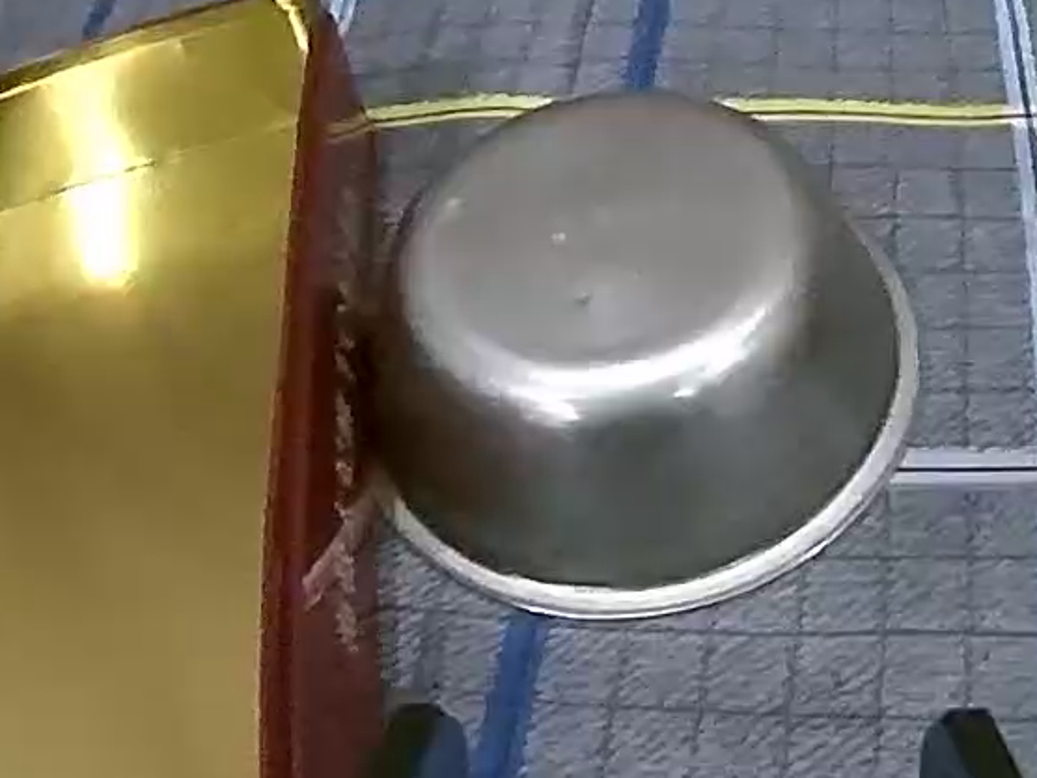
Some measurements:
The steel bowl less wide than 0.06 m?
No
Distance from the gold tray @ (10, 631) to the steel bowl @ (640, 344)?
0.161 m
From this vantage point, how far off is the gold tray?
Approximately 0.228 m.
